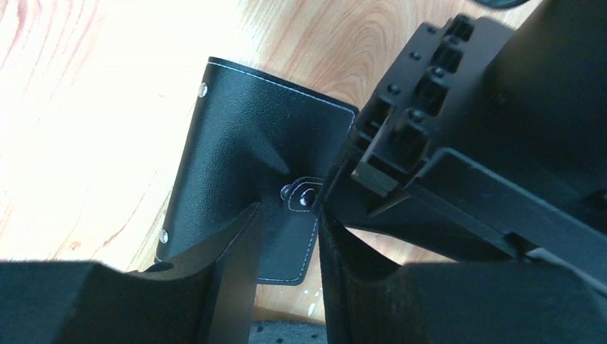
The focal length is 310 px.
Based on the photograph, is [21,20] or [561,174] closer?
[561,174]

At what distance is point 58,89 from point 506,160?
176 mm

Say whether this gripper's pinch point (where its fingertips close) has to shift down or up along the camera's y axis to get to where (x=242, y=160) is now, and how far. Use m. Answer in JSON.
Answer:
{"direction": "up", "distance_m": 0.024}

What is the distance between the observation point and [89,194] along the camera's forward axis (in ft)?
0.50

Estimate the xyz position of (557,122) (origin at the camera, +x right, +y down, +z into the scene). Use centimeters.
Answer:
(5.1, -0.9, 6.0)

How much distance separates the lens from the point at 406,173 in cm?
6.4

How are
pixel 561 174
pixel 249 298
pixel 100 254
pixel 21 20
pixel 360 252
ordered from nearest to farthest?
pixel 561 174 → pixel 360 252 → pixel 249 298 → pixel 21 20 → pixel 100 254

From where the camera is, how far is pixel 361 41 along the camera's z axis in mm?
170

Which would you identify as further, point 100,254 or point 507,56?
point 100,254

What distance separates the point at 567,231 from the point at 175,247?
0.15 metres

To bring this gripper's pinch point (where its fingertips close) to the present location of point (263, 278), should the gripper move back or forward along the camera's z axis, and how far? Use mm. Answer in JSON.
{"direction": "forward", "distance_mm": 20}

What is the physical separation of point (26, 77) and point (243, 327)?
0.14 m

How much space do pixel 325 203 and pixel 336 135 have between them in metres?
0.04

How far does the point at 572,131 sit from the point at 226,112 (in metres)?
0.13

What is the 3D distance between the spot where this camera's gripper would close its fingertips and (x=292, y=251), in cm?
3.3

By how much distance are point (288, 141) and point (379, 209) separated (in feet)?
0.20

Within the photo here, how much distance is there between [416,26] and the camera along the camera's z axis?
177mm

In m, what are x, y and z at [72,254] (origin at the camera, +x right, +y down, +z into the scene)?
(-0.116, 0.043, 0.155)

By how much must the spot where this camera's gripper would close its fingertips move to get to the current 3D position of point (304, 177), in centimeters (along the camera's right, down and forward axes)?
(0.8, -1.6, 1.3)

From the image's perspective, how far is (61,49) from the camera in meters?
0.14

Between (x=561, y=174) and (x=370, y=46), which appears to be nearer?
(x=561, y=174)

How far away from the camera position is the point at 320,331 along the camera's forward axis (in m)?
0.20

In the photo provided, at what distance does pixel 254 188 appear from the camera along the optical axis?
15.7 centimetres

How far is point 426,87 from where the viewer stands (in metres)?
0.08

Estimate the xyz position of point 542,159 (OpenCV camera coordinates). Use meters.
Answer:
(0.051, -0.002, 0.064)

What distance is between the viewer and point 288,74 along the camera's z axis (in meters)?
0.17

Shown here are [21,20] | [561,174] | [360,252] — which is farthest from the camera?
[21,20]
